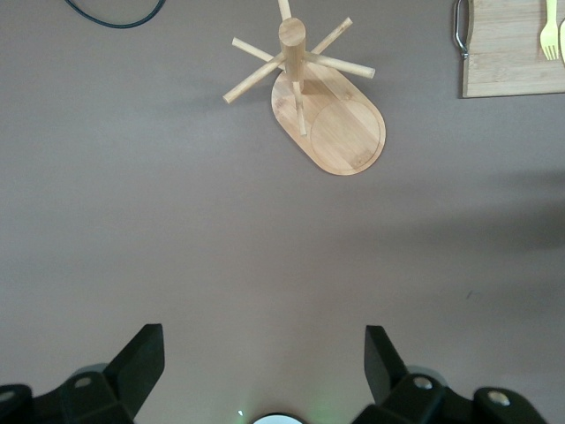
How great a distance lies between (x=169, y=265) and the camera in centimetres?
65.5

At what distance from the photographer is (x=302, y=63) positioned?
0.378 m

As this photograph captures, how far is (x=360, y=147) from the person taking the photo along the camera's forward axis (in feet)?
1.936

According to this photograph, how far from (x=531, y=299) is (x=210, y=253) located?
0.614m

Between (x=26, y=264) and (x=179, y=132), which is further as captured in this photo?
(x=26, y=264)

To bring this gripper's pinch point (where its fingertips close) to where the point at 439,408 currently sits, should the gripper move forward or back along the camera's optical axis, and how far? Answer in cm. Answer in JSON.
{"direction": "back", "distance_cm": 6.9}

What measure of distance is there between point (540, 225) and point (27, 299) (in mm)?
992

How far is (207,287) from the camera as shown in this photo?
2.168 ft

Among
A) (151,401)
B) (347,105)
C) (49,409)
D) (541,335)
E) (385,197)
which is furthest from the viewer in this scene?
(151,401)

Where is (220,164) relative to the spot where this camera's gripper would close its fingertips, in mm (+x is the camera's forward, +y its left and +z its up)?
(451, 107, 154)

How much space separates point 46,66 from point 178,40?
9.47 inches

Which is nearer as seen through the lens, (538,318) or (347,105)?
(347,105)

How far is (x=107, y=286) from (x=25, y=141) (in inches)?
12.02

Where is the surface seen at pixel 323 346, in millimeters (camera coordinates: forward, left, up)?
(677, -76, -259)

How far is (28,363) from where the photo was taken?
70.7 centimetres

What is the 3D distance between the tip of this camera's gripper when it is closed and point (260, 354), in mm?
566

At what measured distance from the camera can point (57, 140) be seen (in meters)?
0.617

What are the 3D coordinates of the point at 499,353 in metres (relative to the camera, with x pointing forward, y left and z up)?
(0.666, -0.420, -0.271)

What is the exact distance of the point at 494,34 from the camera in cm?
54.3

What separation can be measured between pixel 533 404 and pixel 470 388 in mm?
131

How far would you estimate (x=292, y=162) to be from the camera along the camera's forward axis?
2.000ft

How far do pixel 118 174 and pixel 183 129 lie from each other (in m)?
0.148

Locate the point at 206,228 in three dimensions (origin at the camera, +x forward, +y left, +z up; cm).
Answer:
(63.8, 14.8, -2.3)

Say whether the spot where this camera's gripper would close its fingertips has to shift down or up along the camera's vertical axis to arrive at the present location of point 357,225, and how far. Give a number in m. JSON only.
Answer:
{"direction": "up", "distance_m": 0.044}

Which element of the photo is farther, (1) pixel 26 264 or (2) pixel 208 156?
(1) pixel 26 264

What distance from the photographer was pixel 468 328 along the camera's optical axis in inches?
25.93

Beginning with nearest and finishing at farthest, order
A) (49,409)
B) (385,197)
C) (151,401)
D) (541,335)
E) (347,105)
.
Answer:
(49,409), (347,105), (385,197), (541,335), (151,401)
